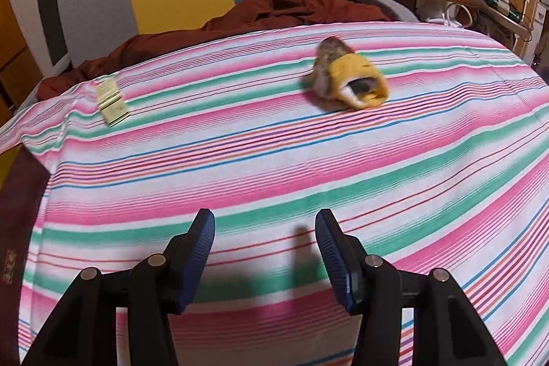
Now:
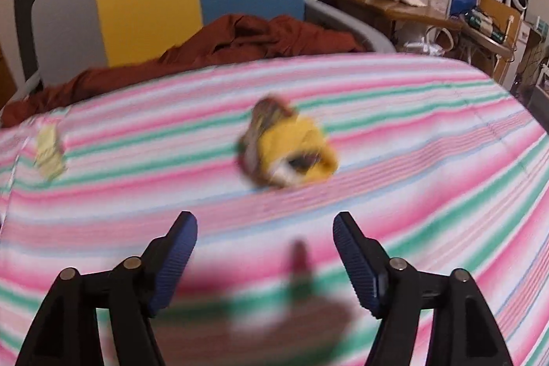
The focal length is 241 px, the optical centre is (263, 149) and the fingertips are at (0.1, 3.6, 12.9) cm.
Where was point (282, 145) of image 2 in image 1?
[348, 71]
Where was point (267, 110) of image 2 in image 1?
[330, 48]
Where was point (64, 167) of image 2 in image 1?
[127, 113]
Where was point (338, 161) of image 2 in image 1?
[388, 92]
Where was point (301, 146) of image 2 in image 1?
[363, 72]
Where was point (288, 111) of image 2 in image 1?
[348, 48]
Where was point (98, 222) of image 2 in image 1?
[169, 153]
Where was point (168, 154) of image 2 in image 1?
[237, 92]
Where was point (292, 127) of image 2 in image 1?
[354, 58]
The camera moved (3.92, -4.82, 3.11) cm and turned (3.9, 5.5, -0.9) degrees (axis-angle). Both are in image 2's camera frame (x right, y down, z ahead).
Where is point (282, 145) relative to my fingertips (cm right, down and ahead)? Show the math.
Match in image 1: (348, 71)
Lens distortion: too large to triangulate
Depth by eye ≈ 16.3 cm
Right of the camera = (x - centre x) × depth / focal length = (282 - 263) × 16.3 / 241 = 1.3 cm
Down from the camera = (y - centre y) × depth / focal length = (145 - 149) × 16.3 / 241 = -0.3 cm
From the fingertips = (right, down, depth) - fingertips = (1.3, -0.3, 16.3) - (0.1, 3.6, 12.9) = (1.2, -3.9, 3.4) cm
Would the fingertips close on that exact spot? no
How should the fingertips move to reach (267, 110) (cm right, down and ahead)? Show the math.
Match in image 1: (330, 48)
Lens distortion: too large to triangulate
Depth by eye ≈ 17.7 cm
Right of the camera = (x - centre x) × depth / focal length = (267 - 263) × 17.7 / 241 = 0.3 cm
Down from the camera = (y - centre y) × depth / focal length = (110 - 149) × 17.7 / 241 = -2.9 cm
From the fingertips = (right, down, depth) - fingertips = (0.3, -2.9, 17.7) - (0.1, 3.6, 12.9) = (0.2, -6.5, 4.8) cm
Would the fingertips close on that exact spot? no
